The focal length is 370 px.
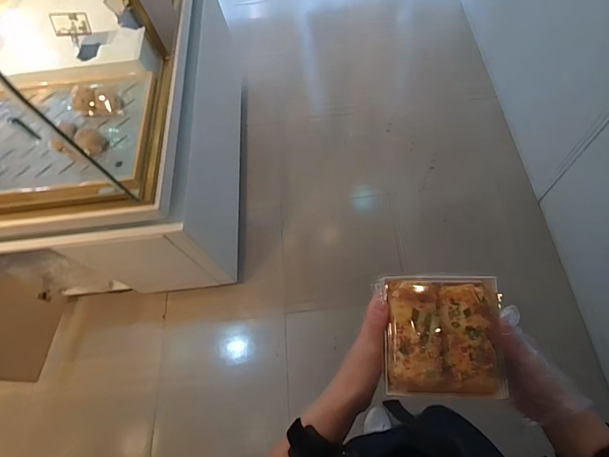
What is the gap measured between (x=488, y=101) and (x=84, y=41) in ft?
5.69

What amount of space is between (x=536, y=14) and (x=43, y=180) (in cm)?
193.1

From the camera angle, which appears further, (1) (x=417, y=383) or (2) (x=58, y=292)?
(2) (x=58, y=292)

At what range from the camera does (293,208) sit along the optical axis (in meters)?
1.64

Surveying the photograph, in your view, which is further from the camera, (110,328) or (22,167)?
(110,328)

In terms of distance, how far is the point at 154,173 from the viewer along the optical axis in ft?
3.15

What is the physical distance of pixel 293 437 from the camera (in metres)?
0.38

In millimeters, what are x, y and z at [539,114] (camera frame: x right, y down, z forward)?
(1003, -484, 1502)

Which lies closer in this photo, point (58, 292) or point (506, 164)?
point (58, 292)

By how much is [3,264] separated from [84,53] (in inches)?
27.98

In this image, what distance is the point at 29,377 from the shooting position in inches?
53.33

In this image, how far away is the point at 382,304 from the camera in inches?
15.47

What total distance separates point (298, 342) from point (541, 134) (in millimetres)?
1300

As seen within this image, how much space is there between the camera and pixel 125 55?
102.9 cm

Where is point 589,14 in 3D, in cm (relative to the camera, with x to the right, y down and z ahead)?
(101.7, -76.0, 123.9)

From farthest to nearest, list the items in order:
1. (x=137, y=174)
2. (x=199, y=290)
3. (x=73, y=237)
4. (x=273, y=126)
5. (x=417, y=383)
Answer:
1. (x=273, y=126)
2. (x=199, y=290)
3. (x=73, y=237)
4. (x=137, y=174)
5. (x=417, y=383)

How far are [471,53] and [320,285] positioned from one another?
59.24 inches

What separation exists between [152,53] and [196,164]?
1.311 ft

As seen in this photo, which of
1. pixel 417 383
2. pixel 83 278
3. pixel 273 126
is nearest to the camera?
pixel 417 383

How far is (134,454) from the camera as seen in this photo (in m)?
1.34

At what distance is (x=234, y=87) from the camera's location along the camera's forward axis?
177.0cm

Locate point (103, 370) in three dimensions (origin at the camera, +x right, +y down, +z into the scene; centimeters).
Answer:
(-73.8, 52.8, 145.2)

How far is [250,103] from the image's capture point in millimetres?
1848
